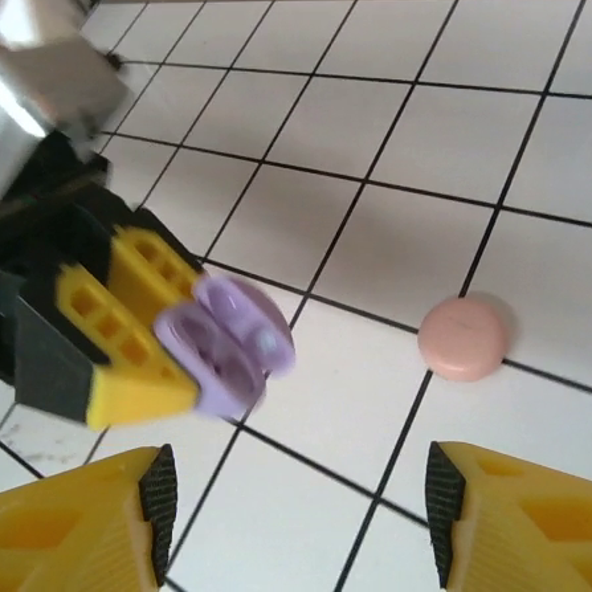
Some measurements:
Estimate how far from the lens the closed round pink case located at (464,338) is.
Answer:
29 cm or so.
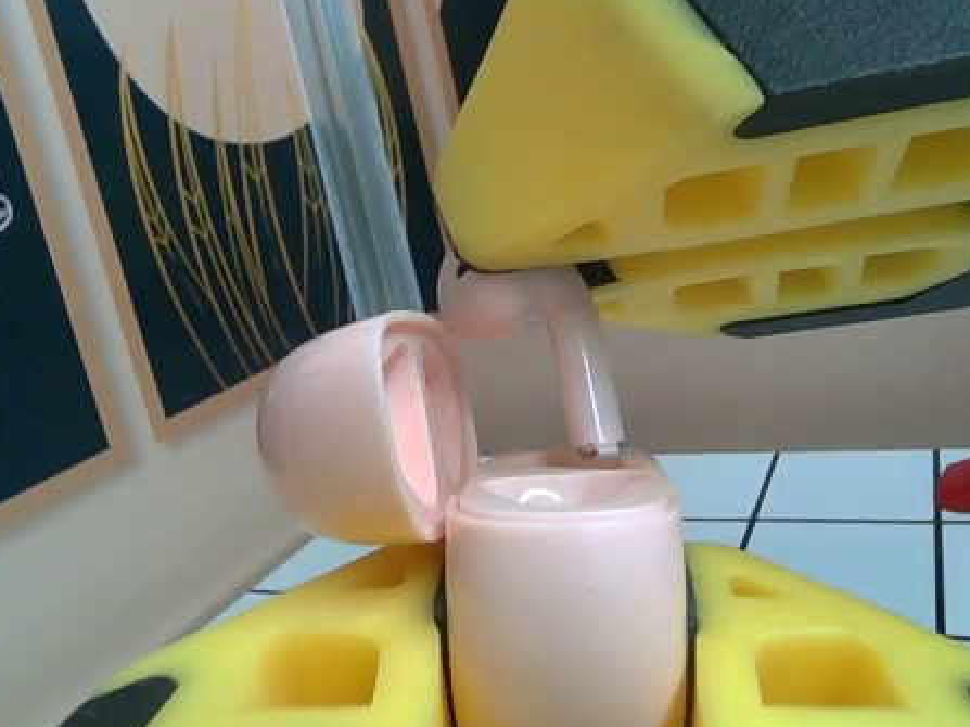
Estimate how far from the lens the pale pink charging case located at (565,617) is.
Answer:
6 cm or so.
